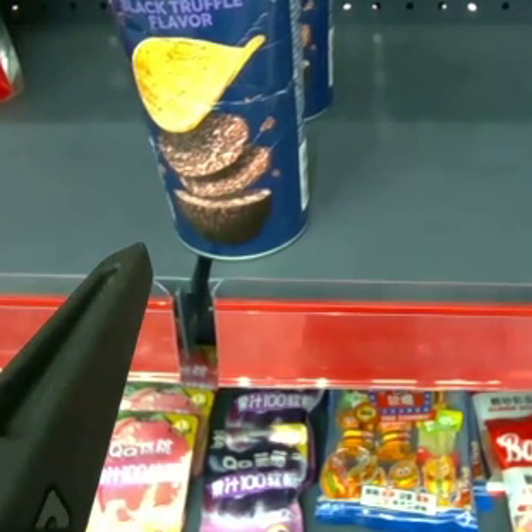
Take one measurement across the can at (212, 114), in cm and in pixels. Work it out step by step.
Physical size ~ 5.9 cm
Edges: (148, 117), (303, 110)
Apparent size = sqrt((303 - 148)**2 + (117 - 110)**2) = 155 px
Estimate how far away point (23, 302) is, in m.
0.259
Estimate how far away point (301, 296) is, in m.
0.252
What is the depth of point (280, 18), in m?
0.196
